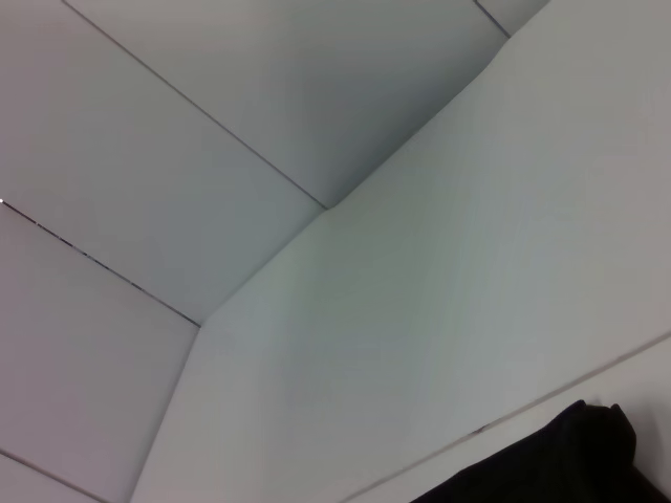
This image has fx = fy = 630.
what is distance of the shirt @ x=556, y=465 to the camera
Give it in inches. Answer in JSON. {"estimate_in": 14.4}
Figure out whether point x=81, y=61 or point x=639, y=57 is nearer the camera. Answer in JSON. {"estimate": "point x=639, y=57"}
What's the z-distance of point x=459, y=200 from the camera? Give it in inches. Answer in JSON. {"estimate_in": 27.6}
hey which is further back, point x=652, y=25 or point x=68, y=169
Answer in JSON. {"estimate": "point x=68, y=169"}
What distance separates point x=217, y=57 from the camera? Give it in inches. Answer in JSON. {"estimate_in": 36.2}
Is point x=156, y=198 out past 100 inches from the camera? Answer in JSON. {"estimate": false}
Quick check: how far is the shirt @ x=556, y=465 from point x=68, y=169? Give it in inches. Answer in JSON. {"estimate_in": 36.5}
